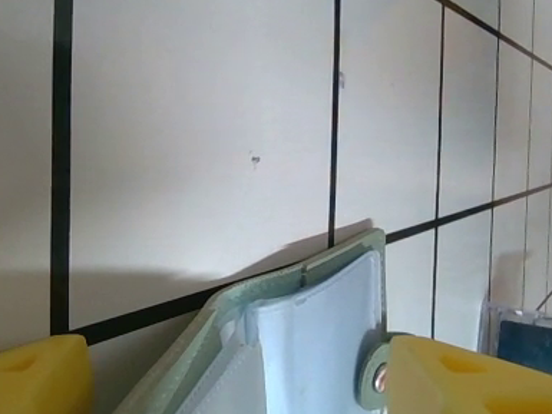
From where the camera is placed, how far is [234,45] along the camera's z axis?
132mm

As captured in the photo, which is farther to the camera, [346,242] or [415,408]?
[346,242]

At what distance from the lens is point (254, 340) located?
0.13 meters

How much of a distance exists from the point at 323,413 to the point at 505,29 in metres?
0.28

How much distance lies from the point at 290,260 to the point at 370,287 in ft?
0.12

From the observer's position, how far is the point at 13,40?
8.5 centimetres

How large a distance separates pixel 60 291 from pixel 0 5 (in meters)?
0.05

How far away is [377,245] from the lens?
0.651 ft

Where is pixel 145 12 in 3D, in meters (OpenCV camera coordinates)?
(-0.026, -0.039, 0.108)

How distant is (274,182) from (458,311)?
18.7cm

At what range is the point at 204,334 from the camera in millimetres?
118

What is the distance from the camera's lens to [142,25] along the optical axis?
0.11 meters

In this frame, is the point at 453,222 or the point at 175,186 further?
the point at 453,222

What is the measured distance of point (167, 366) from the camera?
108 millimetres

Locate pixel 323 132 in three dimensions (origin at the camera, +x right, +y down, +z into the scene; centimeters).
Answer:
(1.4, -2.3, 17.1)

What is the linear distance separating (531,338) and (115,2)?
0.32m

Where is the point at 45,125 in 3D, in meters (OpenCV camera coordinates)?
(-0.039, -0.014, 0.092)

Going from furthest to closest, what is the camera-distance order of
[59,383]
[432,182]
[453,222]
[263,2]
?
[453,222] > [432,182] > [263,2] > [59,383]

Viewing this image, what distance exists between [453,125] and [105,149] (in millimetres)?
210

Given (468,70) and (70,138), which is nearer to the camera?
(70,138)

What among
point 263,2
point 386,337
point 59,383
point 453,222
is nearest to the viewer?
point 59,383

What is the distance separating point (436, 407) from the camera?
77mm

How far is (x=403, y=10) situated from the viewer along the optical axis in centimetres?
21.5
